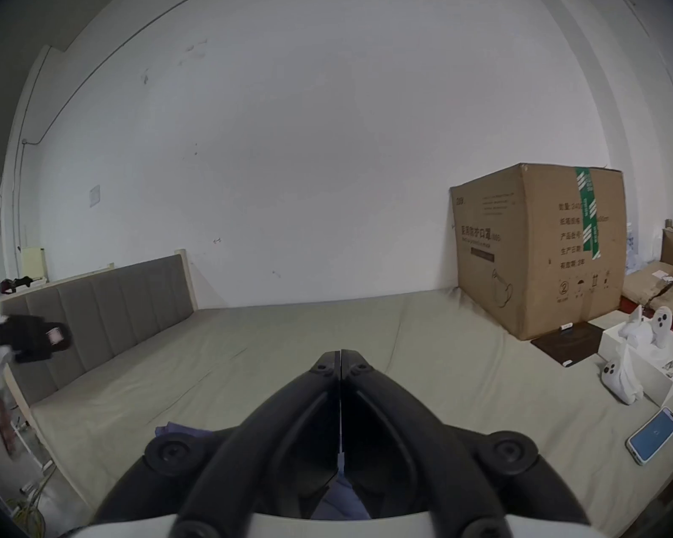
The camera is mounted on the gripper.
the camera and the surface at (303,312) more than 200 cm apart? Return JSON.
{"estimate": false}
